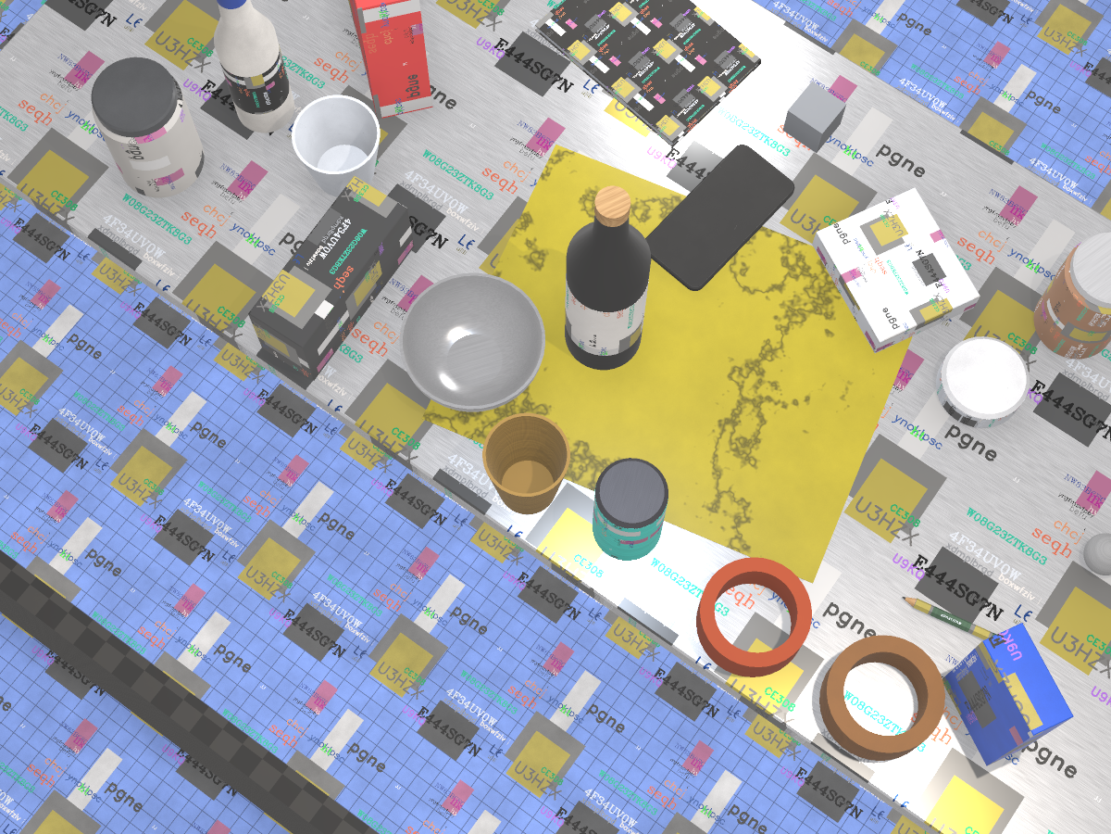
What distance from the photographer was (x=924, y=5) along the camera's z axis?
2.888m

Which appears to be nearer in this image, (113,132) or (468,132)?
(113,132)

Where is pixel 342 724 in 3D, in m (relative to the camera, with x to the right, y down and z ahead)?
(-0.292, 0.419, 2.521)

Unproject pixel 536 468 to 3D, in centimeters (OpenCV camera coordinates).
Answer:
(-1.8, 5.0, 177.8)

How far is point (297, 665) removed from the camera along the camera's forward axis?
2547 millimetres

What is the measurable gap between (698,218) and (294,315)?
422 mm

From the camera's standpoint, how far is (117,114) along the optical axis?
174.5cm

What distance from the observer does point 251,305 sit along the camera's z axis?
6.027 ft

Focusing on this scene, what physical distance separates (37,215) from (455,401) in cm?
123.0

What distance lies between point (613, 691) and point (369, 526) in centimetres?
41.5

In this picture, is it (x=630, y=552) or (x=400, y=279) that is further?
(x=400, y=279)

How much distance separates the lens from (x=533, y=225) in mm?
1865

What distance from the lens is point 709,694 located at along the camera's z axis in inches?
99.83

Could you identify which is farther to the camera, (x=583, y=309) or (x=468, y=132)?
(x=468, y=132)

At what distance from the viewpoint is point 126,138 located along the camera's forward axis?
1.755 m

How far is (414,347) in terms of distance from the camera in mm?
1792

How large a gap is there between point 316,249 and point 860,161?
0.566 m
